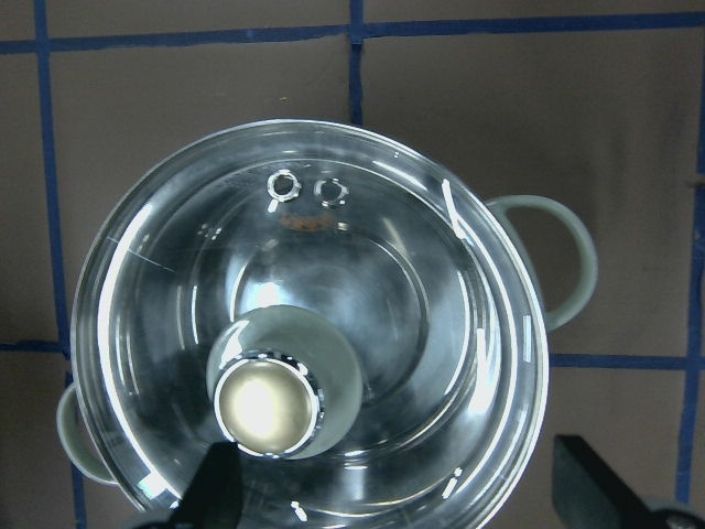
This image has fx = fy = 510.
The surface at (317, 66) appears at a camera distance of 370 mm.
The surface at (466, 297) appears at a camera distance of 304 mm.
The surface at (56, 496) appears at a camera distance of 438 mm.
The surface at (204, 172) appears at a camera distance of 257 mm.
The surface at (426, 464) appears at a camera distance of 297 mm.
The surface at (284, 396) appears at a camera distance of 193 mm.
